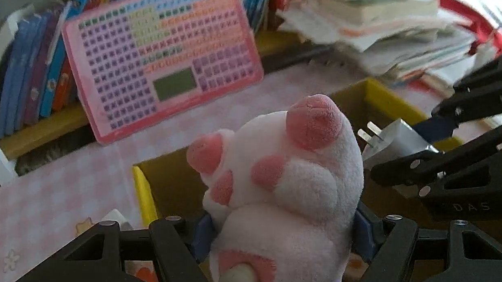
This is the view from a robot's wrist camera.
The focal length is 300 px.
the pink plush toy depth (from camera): 10.8 centimeters
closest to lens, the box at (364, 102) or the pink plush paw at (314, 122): the pink plush paw
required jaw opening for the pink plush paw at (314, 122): 2.1 centimeters
